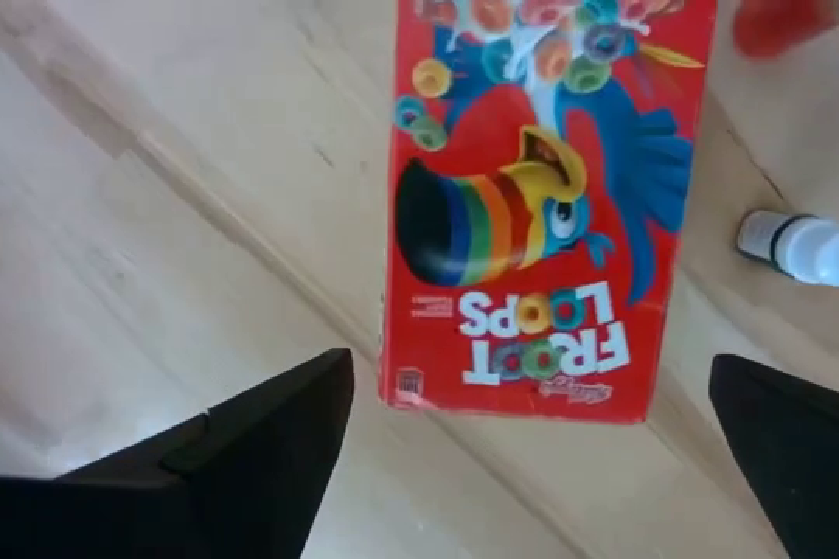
Query: Would a leftward sideways sweep of the gripper, in the camera's view, be the direction that could clip the white-capped bottle located at (808, 247)?
Result: No.
Query: If a plan requires the white-capped bottle located at (808, 247) to be left of the gripper in the camera view, is that requirement met?
Result: No.
